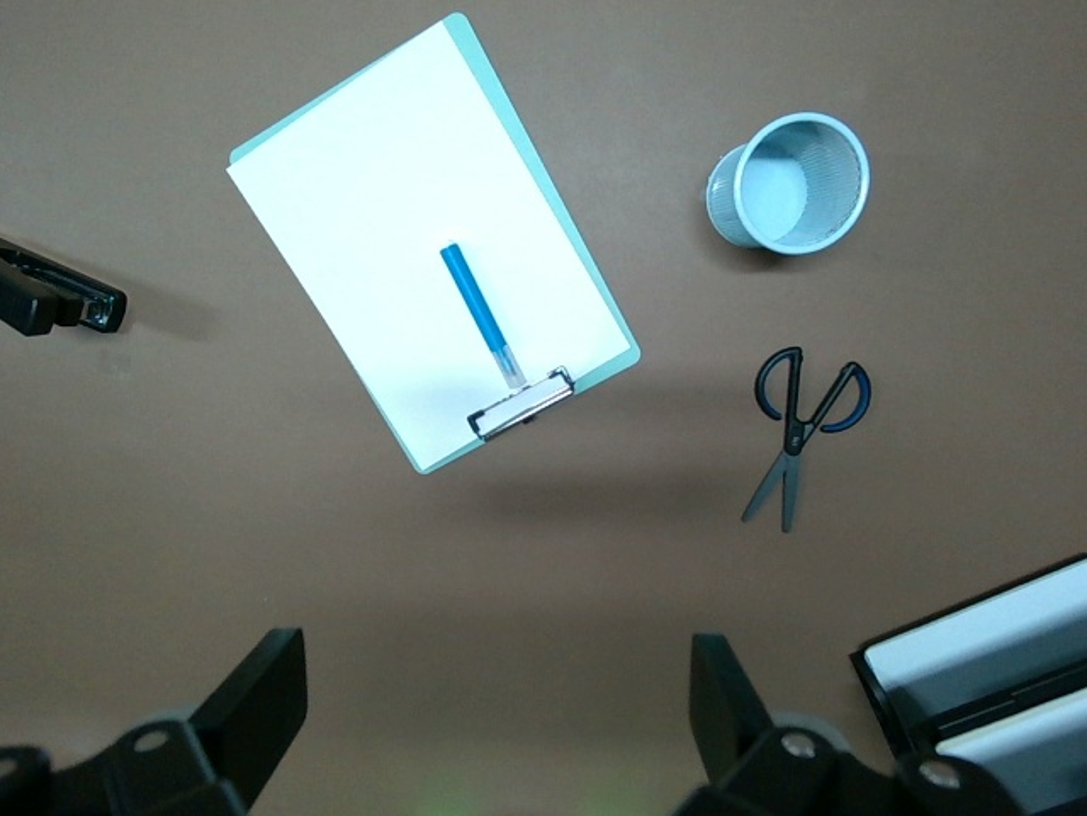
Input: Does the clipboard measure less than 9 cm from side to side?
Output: No.
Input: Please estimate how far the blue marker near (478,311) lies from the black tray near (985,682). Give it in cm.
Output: The segment joining the blue marker and the black tray has a length of 55.5 cm.
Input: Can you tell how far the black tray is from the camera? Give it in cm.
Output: From where the picture was taken, the black tray is about 58.2 cm away.
